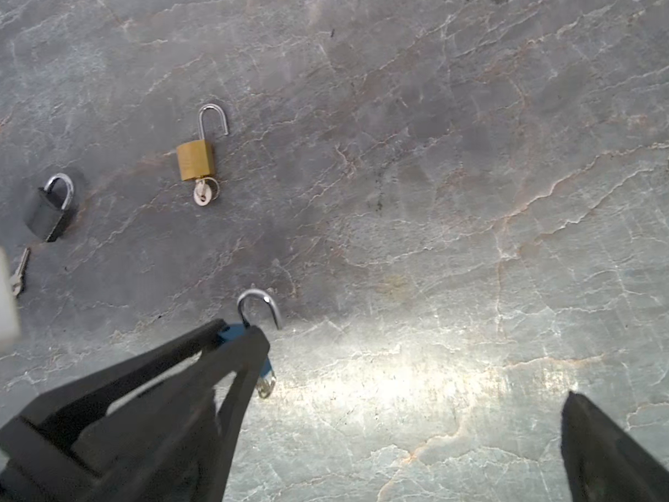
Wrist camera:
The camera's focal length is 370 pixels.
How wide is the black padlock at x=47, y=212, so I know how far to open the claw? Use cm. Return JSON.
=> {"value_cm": 3.4}
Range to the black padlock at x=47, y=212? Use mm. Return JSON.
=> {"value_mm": 291}
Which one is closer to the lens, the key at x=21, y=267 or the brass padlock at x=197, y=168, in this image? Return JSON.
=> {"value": "brass padlock"}
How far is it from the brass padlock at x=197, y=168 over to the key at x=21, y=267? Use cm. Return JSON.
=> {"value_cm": 19.2}
